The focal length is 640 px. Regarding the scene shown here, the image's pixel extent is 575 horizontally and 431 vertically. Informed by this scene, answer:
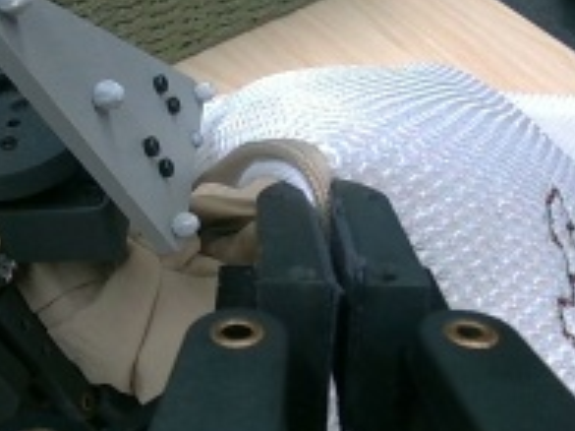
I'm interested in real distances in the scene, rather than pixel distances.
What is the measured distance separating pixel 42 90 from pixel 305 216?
0.05m

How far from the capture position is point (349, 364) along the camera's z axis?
81mm

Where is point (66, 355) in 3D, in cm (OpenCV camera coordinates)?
(-6.0, 3.8, 17.1)

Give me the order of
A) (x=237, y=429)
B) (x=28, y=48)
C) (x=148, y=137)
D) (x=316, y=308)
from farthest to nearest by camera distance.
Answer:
1. (x=148, y=137)
2. (x=28, y=48)
3. (x=316, y=308)
4. (x=237, y=429)

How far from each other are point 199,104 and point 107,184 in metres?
0.06

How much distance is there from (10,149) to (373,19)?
358mm

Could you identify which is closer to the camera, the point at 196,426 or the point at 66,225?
the point at 196,426

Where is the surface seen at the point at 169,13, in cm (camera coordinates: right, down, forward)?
(-6.6, -11.3, 35.1)

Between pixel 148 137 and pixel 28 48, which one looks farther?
pixel 148 137

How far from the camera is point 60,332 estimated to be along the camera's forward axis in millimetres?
172

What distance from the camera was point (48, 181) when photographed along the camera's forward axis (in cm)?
13.1

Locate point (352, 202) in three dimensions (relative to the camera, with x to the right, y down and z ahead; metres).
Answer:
(0.010, -0.002, 0.106)

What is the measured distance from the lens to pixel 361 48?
426 mm

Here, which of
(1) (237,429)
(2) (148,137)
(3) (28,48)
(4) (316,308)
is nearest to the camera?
(1) (237,429)

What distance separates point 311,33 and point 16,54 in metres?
0.34

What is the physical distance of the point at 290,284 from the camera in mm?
78

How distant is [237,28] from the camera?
0.41 meters

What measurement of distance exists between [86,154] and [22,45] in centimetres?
2.2

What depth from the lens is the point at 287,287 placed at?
7.8 centimetres

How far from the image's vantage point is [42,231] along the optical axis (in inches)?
5.53

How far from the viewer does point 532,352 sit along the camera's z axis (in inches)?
2.75

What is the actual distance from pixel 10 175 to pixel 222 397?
0.09 m
